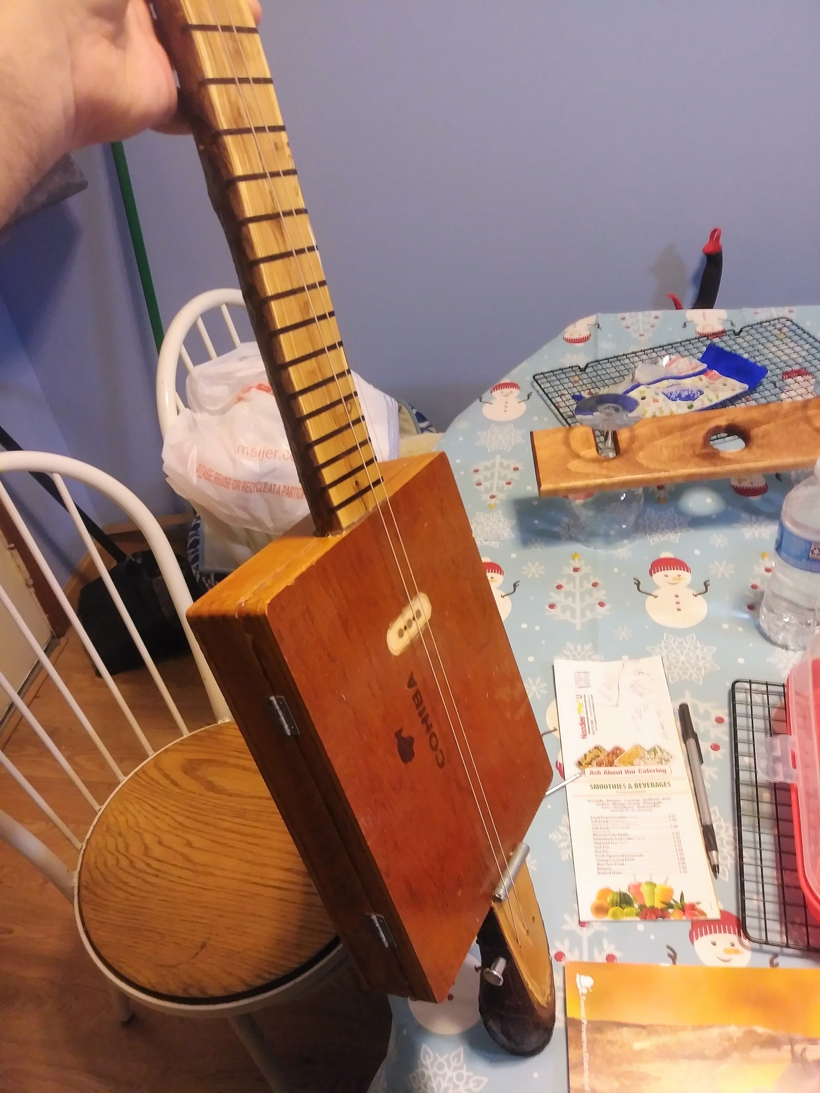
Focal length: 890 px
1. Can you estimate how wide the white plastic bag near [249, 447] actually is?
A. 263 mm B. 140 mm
A
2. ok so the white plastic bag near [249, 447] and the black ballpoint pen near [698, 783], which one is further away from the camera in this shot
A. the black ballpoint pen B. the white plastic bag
B
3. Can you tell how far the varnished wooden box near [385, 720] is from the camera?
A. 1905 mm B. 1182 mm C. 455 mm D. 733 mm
C
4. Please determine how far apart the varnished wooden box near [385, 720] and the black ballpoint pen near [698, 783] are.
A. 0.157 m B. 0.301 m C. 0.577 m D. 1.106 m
B
